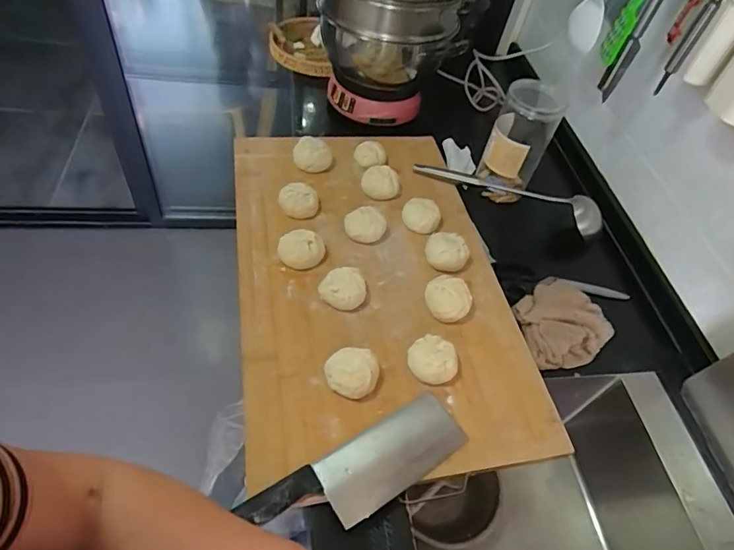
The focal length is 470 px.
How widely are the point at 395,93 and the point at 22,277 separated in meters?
1.487

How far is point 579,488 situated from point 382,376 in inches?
15.61

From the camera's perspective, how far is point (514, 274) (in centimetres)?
76.6

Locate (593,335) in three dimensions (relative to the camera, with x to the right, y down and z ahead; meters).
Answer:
(0.329, 0.088, 0.678)

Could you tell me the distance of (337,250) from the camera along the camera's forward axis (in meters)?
0.758

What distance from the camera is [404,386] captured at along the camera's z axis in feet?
1.971

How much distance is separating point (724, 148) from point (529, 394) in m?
0.445

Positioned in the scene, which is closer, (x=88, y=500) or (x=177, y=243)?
(x=88, y=500)

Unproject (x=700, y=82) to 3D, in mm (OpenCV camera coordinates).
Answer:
(461, -267, 647)

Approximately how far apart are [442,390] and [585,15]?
2.148 feet

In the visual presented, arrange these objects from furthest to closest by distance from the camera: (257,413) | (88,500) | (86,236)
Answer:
(86,236)
(257,413)
(88,500)

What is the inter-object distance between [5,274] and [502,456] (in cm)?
178.6

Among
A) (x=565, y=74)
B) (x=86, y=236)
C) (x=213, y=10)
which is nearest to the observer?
(x=565, y=74)

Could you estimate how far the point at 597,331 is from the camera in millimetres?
687

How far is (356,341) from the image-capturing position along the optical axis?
24.65 inches

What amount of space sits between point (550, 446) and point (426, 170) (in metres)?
0.509

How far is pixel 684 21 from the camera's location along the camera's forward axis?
0.621m

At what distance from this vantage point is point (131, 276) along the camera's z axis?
5.534 ft

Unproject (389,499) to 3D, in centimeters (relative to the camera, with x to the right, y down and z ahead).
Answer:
(2.5, 24.5, 51.0)

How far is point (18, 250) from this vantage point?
5.327ft

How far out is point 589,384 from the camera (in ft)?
2.353

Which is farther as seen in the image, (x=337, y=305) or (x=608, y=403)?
(x=608, y=403)

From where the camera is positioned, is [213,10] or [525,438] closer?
[525,438]
